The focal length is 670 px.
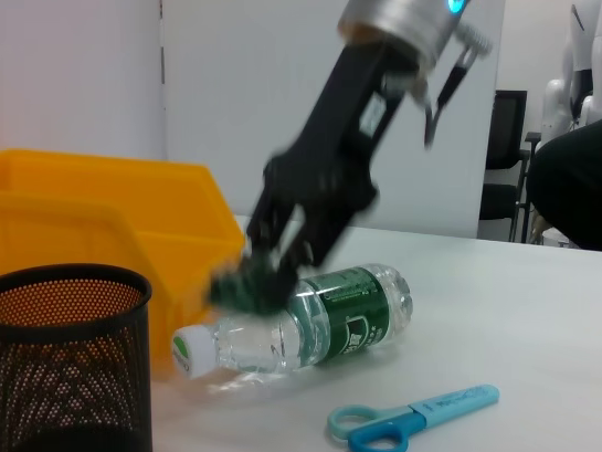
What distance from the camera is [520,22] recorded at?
2.54 metres

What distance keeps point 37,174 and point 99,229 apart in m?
0.18

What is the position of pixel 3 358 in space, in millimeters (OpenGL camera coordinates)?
(-128, -57, -291)

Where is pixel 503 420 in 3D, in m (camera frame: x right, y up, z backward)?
(0.126, -0.121, -0.419)

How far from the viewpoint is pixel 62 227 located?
1.418 feet

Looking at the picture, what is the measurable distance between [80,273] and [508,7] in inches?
98.25

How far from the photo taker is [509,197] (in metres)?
2.35

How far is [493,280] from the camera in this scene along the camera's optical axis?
661mm

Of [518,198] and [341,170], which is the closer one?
[341,170]

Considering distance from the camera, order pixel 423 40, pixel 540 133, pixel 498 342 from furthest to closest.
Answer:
pixel 540 133
pixel 498 342
pixel 423 40

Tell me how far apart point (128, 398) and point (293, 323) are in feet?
0.47

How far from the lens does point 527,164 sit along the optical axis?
8.290 feet

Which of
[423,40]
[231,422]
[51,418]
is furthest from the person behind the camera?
[231,422]

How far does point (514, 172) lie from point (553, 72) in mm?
396

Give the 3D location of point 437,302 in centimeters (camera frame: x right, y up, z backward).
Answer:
(12.3, -6.8, -60.2)

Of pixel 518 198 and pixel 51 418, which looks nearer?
pixel 51 418

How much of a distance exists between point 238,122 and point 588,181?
0.62 metres

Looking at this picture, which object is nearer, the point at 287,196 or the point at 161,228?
the point at 287,196

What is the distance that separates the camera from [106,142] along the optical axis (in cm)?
73.7

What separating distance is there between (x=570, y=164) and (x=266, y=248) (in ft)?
2.93

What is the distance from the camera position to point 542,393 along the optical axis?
451mm

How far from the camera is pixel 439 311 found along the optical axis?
1.911 feet

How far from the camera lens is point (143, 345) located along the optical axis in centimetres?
32.3
